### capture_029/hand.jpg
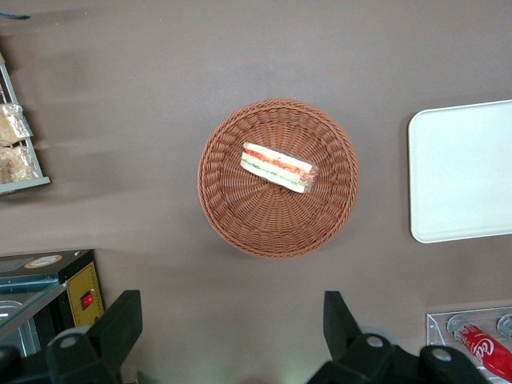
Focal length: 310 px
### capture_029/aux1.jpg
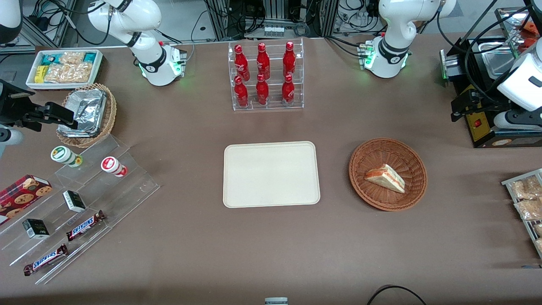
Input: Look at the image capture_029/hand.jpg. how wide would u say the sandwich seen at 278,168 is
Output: 5.2 cm
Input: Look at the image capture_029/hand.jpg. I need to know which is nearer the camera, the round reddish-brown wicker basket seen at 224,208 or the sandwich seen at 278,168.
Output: The sandwich
